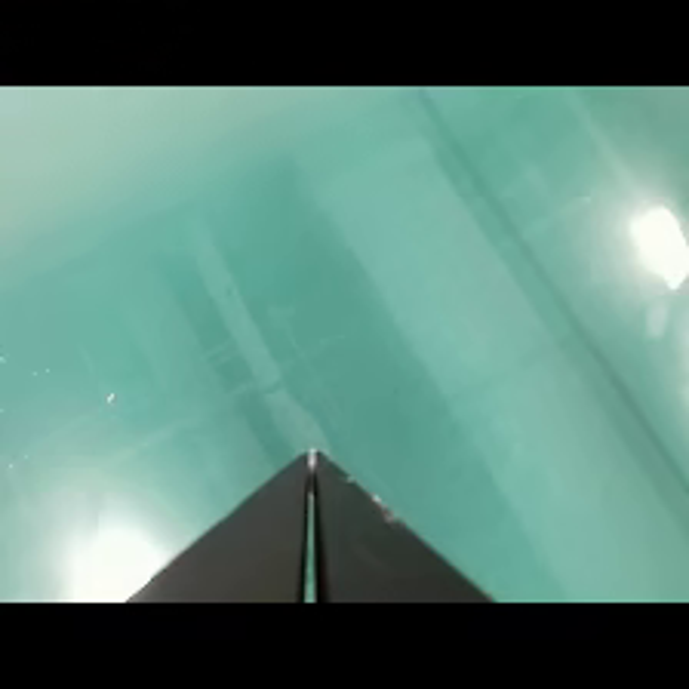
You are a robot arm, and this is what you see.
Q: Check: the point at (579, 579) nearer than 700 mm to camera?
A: yes
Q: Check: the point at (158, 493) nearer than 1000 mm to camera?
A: yes
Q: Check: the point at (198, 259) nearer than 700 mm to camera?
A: yes
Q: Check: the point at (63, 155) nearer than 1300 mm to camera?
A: yes
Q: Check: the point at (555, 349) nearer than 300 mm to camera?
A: no
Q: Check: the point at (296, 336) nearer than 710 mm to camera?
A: yes
